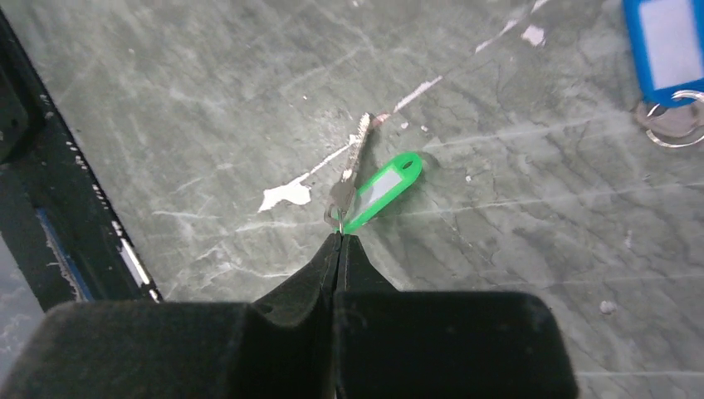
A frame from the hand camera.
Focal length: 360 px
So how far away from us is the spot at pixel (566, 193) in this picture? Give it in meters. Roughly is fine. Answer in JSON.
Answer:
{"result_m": 0.14}
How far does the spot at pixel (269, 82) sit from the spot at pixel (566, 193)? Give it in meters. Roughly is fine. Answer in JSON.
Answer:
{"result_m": 0.15}
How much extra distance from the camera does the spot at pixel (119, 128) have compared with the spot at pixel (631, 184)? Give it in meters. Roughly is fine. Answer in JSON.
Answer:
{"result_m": 0.09}
